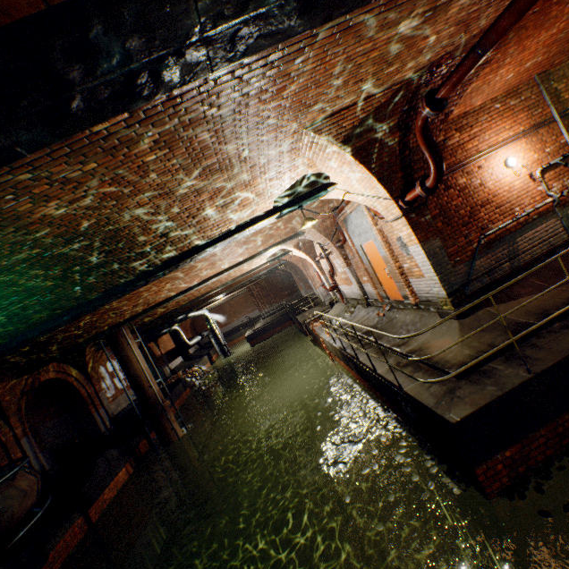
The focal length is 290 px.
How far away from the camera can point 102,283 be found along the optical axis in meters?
5.68

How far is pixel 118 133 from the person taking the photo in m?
2.34

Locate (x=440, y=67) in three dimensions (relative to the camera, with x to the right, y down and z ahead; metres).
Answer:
(2.48, -3.44, 4.53)

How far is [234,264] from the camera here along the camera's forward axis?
11.2m

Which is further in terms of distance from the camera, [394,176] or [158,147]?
[394,176]

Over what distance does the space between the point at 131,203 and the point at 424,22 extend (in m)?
4.09

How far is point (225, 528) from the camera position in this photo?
1203cm

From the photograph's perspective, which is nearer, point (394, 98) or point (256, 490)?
point (394, 98)

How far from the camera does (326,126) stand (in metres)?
4.47

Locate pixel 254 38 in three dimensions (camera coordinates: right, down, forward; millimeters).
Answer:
(-187, -1545, 1791)

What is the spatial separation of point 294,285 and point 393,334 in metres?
23.4

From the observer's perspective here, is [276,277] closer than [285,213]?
No

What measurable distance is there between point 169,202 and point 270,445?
1651 cm

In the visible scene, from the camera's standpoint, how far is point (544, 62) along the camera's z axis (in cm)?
643

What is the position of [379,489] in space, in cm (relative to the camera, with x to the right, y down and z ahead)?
(321, 691, 965)

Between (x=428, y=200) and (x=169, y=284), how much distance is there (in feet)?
27.3

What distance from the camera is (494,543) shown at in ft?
15.8

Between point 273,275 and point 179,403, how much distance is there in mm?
16188

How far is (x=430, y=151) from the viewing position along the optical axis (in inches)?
189

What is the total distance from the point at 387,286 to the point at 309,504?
8993 millimetres

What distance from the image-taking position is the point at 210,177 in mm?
4303

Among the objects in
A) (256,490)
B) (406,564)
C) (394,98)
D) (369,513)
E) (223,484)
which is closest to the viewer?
(394,98)

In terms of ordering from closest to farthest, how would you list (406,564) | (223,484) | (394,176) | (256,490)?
(394,176)
(406,564)
(256,490)
(223,484)
